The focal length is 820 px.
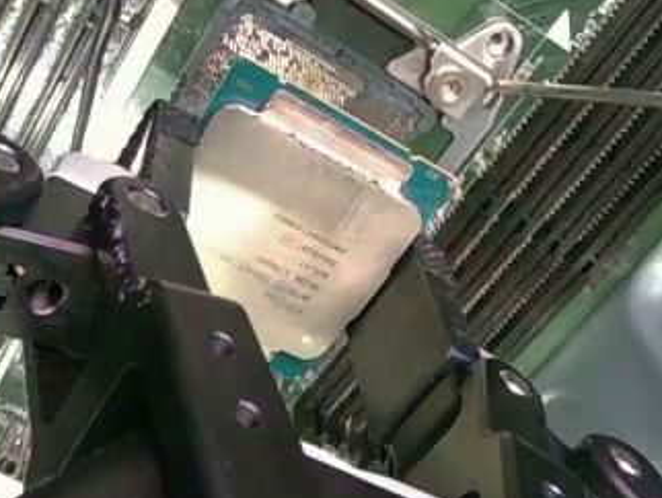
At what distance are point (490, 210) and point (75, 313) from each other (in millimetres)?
115

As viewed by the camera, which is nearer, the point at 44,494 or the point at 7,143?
the point at 44,494

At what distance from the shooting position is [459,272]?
20.3 centimetres

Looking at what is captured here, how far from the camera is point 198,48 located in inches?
6.70

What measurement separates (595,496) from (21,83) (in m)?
0.137

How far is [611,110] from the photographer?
185 mm

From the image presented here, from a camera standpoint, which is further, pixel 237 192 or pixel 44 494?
pixel 237 192

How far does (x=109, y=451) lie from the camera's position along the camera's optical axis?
7.7 cm

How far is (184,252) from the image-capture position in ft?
0.350

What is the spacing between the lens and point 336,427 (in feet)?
0.715

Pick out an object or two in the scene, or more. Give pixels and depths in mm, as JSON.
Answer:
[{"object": "open socket", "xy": [288, 48], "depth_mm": 171}, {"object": "cpu", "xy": [317, 229], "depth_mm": 149}, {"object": "thin retention lever", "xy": [648, 97], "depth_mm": 136}]

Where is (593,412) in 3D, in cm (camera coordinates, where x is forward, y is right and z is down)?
(20.0, 6.1, 3.9)

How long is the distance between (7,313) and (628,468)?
3.52 inches

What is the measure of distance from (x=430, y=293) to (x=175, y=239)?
5.3 centimetres

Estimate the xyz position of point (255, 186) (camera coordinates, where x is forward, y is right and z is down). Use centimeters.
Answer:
(14.5, -1.3, -1.1)

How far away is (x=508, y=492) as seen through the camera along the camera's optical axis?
96 millimetres

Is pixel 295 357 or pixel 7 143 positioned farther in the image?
pixel 295 357

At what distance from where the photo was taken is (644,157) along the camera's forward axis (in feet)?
0.628
